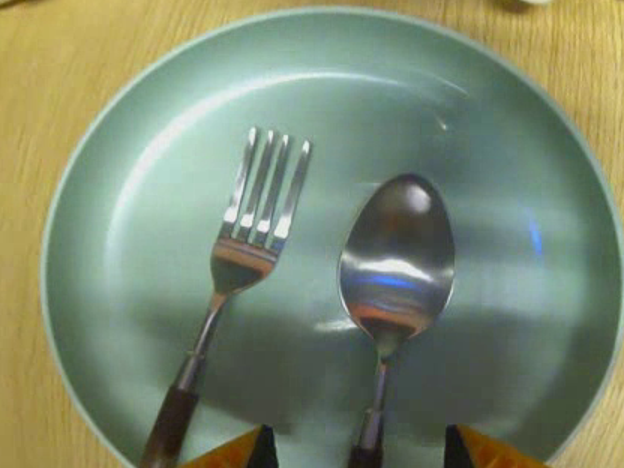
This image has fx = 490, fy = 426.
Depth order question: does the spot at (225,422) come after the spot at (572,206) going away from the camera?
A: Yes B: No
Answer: A
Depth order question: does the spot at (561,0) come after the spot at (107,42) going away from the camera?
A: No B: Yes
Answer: A
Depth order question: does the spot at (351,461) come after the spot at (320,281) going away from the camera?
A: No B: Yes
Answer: A
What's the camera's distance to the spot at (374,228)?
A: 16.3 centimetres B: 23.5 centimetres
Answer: A
